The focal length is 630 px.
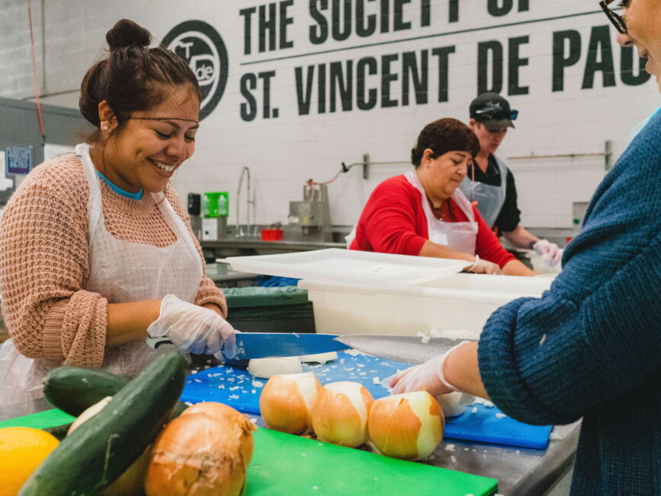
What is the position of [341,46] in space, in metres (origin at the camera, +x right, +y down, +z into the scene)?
(0.10, -1.81, 5.69)

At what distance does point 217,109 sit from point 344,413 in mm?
5790

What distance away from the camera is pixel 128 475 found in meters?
0.74

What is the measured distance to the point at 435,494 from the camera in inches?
34.1

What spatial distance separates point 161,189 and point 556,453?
3.71ft

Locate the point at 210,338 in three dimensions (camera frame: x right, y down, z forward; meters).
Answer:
(-0.28, 0.21, 1.48)

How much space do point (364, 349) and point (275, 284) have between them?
2.22 m

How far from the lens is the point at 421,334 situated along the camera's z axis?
177cm

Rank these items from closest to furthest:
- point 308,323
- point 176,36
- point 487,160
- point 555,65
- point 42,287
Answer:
point 42,287 < point 308,323 < point 487,160 < point 555,65 < point 176,36

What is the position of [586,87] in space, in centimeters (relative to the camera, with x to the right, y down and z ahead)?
(189, -119, 476)

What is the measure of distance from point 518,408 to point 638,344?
17cm

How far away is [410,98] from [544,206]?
1.44 m

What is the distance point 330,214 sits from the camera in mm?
5818

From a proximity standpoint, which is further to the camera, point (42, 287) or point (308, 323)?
point (308, 323)

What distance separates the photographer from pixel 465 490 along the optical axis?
878 millimetres

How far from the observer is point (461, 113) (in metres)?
5.21

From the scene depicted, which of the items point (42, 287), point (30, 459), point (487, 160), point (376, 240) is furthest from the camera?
point (487, 160)

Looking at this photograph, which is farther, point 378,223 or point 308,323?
point 378,223

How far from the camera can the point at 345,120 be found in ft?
18.8

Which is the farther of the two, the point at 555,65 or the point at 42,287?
the point at 555,65

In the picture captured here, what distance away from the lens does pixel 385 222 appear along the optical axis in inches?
112

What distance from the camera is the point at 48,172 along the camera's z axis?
4.84 feet

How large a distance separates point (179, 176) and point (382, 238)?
437 centimetres
